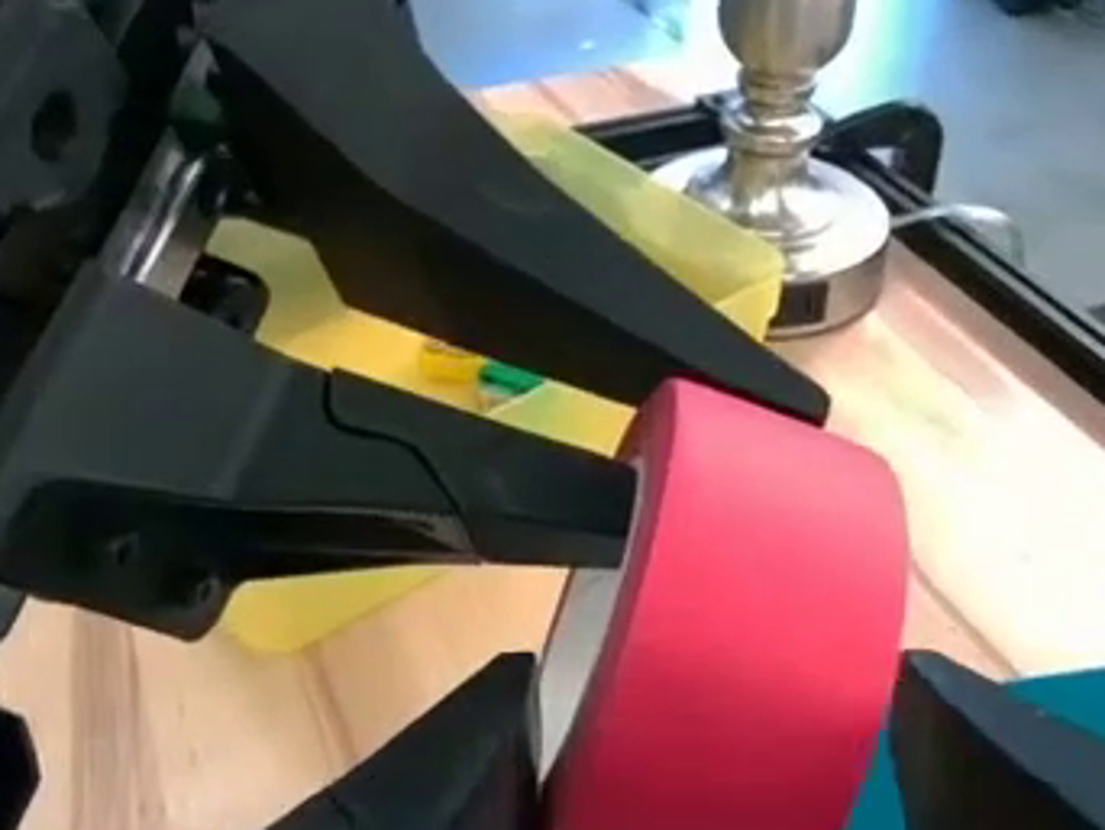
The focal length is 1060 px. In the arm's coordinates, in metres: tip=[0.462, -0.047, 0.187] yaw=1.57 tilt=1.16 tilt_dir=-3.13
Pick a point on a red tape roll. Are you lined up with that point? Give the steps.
Red tape roll: at (722, 647)
Spot straight below the gripper: (741, 709)
Error right in the picture ≈ -0.003 m
Error up in the picture ≈ -0.006 m (as if seen from straight overhead; perspective puts the point's pixel above the landing spot)
Picture right, in the arm's axes = (cos(yaw), sin(yaw)) = (cos(1.57), sin(1.57)) = (0.001, 1.000)
Picture up, in the arm's axes = (-sin(yaw), cos(yaw)) = (-1.000, 0.001)
Move = error right · picture right + error up · picture up = -0.003 · (0.001, 1.000) + (-0.006) · (-1.000, 0.001) = (0.006, -0.003) m
Goal = tip + move = (0.462, -0.047) + (0.006, -0.003) = (0.468, -0.050) m
Distance to move = √(0.006² + (-0.003)²) = 0.007 m
Lined up (within 0.02 m)? 0.007 < 0.02, so yes
